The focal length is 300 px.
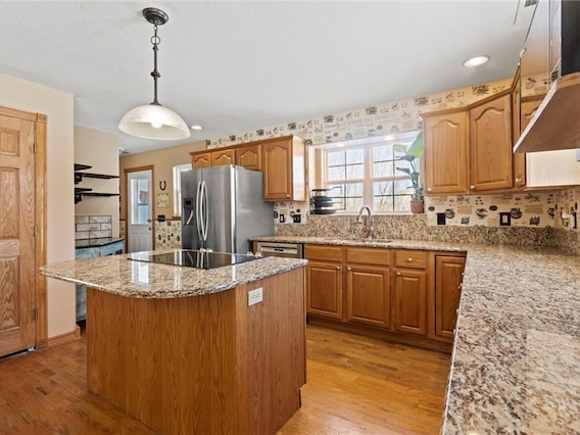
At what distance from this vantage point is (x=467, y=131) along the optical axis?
8.90 feet

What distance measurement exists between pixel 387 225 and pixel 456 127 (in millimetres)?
1188

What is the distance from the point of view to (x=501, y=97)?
2.43 meters

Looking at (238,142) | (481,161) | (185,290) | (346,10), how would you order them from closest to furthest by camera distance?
(185,290) < (346,10) < (481,161) < (238,142)

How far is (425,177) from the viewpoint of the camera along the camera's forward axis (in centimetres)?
296

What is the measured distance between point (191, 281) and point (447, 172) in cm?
254

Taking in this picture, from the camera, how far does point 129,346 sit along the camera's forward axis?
68.8 inches

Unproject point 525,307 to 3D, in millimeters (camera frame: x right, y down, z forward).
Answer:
(729, 280, 936)

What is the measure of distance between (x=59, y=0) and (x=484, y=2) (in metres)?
2.47

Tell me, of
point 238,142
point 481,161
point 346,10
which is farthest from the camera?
point 238,142

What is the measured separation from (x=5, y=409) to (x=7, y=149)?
6.61 feet

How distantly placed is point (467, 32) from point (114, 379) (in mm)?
3216

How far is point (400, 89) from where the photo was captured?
299 cm

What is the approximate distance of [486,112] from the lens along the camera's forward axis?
2546 millimetres

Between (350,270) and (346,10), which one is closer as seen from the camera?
(346,10)

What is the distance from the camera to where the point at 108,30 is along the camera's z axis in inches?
78.7

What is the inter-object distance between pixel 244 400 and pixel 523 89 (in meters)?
1.87

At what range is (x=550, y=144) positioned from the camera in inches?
40.3

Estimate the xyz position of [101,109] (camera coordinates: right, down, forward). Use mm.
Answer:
(-2185, -1248, 3484)

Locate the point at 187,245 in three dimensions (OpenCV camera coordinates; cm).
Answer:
(-129, 35, 379)

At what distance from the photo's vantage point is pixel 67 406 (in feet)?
6.17

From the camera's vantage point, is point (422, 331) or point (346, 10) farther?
point (422, 331)
